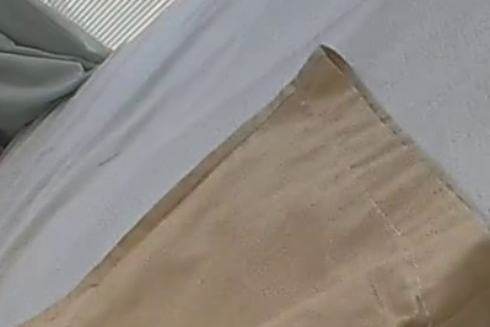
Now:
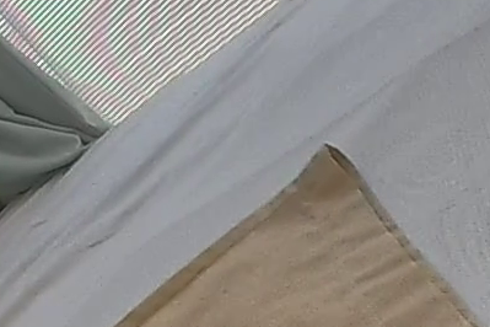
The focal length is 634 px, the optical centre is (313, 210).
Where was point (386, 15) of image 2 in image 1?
out of view
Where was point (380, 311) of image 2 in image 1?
[372, 191]
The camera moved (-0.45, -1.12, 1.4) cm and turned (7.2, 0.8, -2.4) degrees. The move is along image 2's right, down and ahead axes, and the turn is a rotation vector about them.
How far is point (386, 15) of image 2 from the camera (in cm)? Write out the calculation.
Match in image 1: out of view, so can't triangulate
Depth ≈ 50.5 cm
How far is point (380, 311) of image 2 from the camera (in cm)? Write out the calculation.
Match in image 1: (372, 191)
Lens distortion: small
Without the rotation = (372, 191) rotated by (-7.2, -0.8, 2.4) degrees = (362, 273)
Shift in y = 273 - 311 = -38 px
Pixels from centre = 273 - 210 = 63 px
Depth = (focal length * move down - pixels from centre * move ahead) / shift = (634 * (-1.12) - 63 * 1.4) / (-38) = (-710.08 - 88.2) / (-38) = -798.28 / (-38) = 21.0 cm
